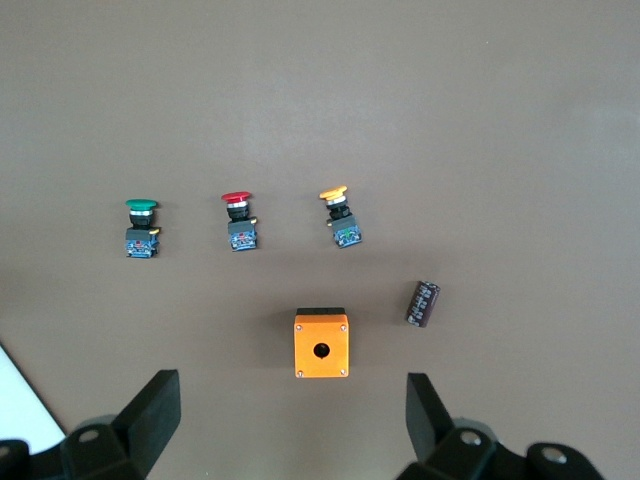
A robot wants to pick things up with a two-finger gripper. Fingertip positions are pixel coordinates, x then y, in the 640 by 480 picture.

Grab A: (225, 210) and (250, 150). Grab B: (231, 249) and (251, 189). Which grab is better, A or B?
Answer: B

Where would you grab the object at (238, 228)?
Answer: [[223, 224], [264, 217]]

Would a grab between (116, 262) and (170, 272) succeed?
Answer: No

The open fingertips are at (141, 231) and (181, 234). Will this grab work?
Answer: No

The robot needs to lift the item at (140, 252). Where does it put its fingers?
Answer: [[126, 226], [166, 229]]

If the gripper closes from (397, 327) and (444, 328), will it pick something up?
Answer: No

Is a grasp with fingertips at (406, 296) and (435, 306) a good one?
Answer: Yes

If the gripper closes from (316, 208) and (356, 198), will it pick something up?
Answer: Yes

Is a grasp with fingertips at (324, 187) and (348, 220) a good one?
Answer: No

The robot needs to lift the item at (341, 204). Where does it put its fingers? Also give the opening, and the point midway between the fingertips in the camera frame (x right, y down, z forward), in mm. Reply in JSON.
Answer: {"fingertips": [[320, 223], [359, 210]], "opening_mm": 57, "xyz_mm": [24, -34, 542]}

